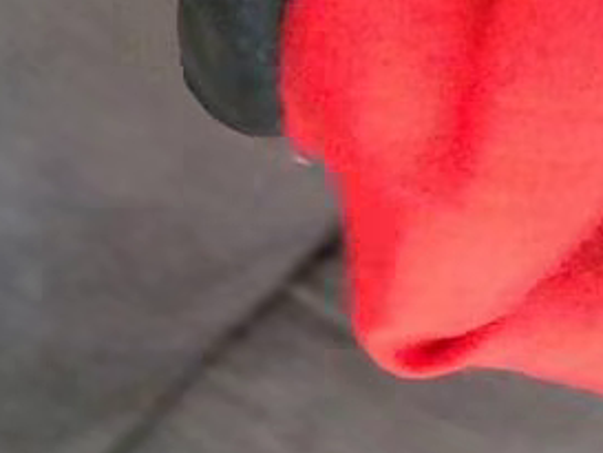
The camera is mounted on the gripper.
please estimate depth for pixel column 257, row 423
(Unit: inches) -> 21.4 inches
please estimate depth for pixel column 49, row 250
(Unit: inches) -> 17.6 inches
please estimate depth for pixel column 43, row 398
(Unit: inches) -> 21.9 inches
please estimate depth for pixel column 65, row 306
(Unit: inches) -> 19.1 inches
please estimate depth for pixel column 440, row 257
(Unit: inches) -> 2.5 inches
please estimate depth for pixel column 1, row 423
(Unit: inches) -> 22.2 inches
